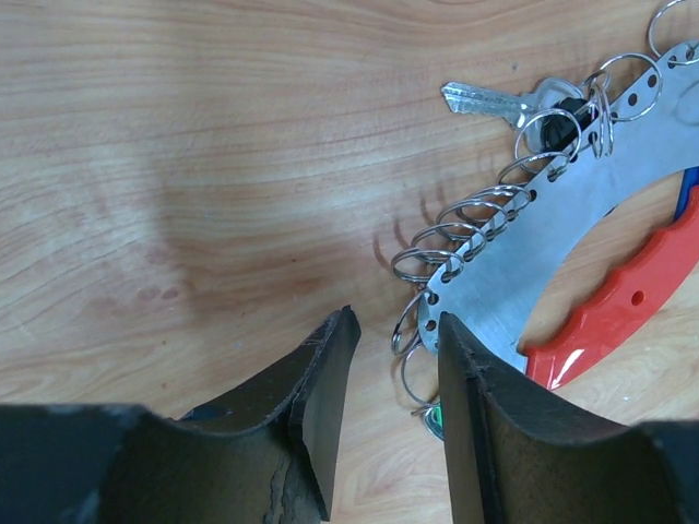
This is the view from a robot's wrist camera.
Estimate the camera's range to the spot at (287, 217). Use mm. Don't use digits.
one hundred forty-one millimetres
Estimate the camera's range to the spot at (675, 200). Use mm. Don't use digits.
one hundred eighty-two millimetres
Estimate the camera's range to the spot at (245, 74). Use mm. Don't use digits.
one hundred twenty-eight millimetres
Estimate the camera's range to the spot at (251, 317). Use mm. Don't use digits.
one hundred forty-six millimetres
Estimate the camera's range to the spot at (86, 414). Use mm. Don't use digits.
thirty-six millimetres
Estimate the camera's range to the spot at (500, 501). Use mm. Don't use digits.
sixty-five millimetres
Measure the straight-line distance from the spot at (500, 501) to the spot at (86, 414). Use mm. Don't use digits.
fifty-five millimetres
